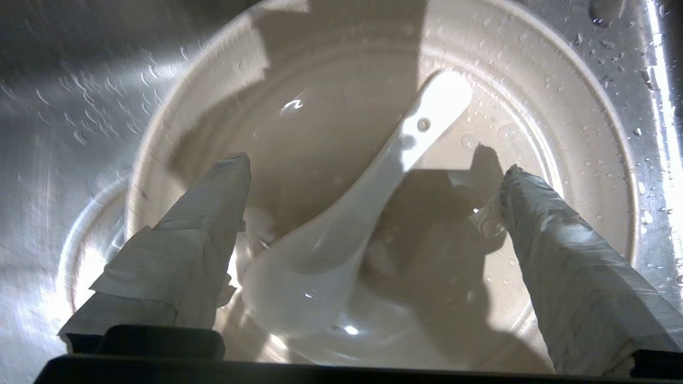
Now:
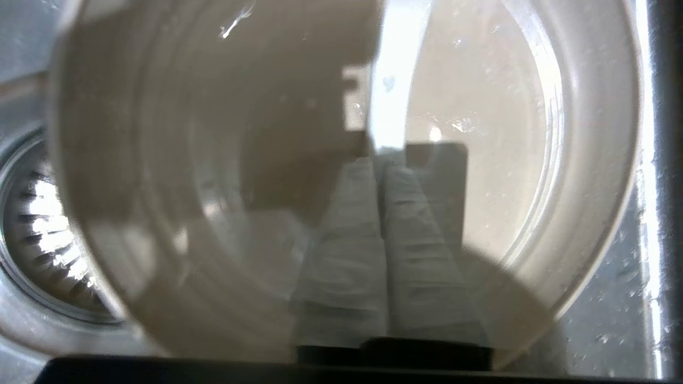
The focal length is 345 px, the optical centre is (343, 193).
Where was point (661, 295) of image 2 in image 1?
out of view
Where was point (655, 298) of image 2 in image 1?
out of view
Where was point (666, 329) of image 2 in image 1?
out of view
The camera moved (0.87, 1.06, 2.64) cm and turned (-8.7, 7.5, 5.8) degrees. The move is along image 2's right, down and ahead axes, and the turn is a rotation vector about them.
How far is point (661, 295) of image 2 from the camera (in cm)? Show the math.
Same point in image 1: out of view, so can't triangulate
Depth by eye ≈ 18.7 cm
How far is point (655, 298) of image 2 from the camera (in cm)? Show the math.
Same point in image 1: out of view, so can't triangulate
Depth by eye ≈ 18.7 cm
